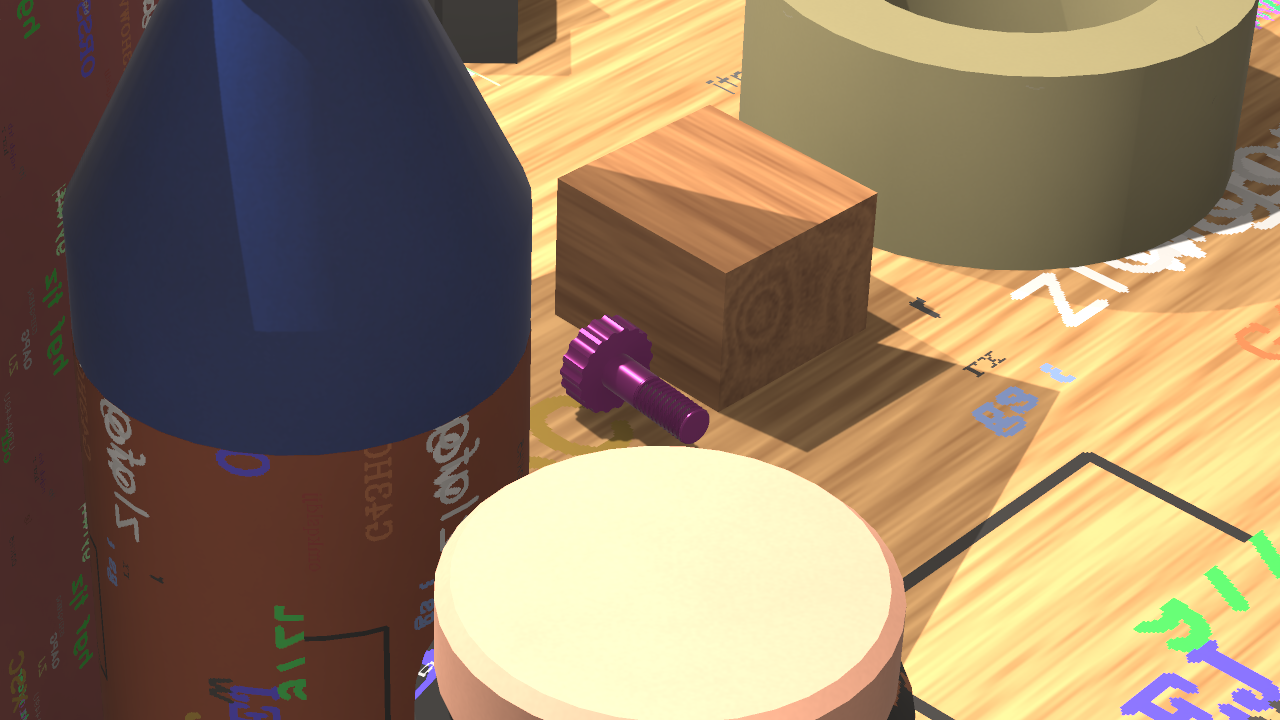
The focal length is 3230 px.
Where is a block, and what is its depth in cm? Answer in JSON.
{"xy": [716, 253], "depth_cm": 63.7}
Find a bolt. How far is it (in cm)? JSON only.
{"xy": [626, 375], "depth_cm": 63.8}
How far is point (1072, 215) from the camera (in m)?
0.691
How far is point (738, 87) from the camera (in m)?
0.758
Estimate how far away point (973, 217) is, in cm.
69.0
